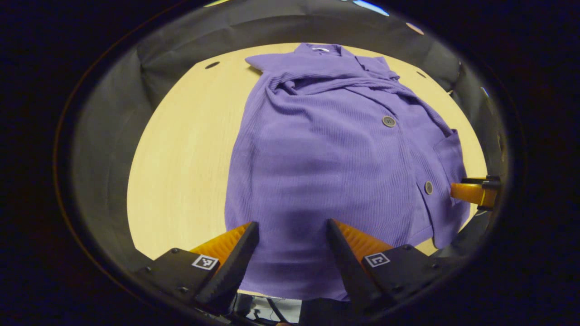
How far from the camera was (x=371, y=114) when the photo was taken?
187 millimetres

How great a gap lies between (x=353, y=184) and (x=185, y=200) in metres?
0.23

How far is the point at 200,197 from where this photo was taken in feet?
0.56

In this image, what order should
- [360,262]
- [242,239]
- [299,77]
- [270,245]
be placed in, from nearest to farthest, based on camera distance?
[360,262]
[242,239]
[270,245]
[299,77]

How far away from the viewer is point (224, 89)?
0.862ft

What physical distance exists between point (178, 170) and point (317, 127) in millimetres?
232

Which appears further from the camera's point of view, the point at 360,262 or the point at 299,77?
the point at 299,77

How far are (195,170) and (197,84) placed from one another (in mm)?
337

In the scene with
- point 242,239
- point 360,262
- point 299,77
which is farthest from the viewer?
point 299,77

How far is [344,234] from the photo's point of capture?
0.11 m

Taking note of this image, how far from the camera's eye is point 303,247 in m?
0.14

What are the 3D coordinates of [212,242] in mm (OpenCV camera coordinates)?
(-66, 73, 96)

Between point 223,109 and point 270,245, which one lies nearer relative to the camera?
point 270,245

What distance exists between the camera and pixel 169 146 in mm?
211

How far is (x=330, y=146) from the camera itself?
0.17 metres

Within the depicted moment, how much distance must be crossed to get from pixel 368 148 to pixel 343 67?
0.665ft

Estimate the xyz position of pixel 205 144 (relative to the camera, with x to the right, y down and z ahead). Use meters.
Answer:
(-0.135, -0.042, 0.204)

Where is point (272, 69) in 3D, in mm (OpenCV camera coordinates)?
(-34, -220, 222)

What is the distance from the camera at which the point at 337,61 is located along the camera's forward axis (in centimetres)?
21.6

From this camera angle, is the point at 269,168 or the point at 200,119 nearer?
the point at 269,168

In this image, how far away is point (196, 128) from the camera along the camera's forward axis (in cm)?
22.1

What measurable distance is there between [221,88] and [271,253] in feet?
1.24

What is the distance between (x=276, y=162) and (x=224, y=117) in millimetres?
144
